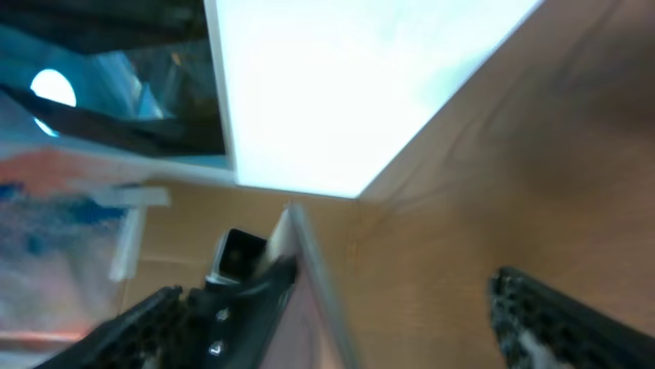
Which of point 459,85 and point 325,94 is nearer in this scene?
point 459,85

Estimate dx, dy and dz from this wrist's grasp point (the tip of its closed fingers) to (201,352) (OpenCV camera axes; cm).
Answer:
(-7.0, 6.1, 9.2)

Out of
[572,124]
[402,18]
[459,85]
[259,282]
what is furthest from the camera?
[459,85]

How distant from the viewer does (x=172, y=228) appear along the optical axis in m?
0.865

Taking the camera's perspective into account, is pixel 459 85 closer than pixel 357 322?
Yes

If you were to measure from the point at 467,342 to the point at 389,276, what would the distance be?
271 mm

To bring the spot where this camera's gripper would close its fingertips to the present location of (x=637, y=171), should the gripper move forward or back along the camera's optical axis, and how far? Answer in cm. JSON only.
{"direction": "forward", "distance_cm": 14.5}

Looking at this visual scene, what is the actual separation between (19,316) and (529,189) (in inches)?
40.59

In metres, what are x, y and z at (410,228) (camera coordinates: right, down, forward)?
(0.157, 0.082, 0.603)

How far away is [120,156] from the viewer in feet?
2.946

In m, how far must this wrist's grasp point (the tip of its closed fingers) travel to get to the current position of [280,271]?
0.078

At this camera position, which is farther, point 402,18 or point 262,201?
point 262,201

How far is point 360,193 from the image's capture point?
3.100 feet

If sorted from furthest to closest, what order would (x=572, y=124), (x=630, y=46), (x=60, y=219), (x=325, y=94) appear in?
(x=60, y=219), (x=325, y=94), (x=572, y=124), (x=630, y=46)

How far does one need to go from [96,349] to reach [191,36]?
506 millimetres

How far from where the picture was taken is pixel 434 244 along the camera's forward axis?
51.4 centimetres

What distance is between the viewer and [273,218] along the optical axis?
937mm

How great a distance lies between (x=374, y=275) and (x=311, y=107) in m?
0.417

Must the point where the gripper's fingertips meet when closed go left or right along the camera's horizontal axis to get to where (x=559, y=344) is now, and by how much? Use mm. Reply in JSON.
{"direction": "right", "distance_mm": 45}

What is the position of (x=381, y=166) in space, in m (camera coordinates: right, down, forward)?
(0.132, -0.038, 0.776)

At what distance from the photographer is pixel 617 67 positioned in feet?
0.860

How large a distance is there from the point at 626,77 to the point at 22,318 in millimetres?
1111

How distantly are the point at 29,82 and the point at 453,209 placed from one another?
0.815 meters

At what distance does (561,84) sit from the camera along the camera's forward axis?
0.312 metres

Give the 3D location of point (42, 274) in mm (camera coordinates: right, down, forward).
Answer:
(-665, 215, 775)

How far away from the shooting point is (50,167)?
0.851 m

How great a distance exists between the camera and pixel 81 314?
30.28 inches
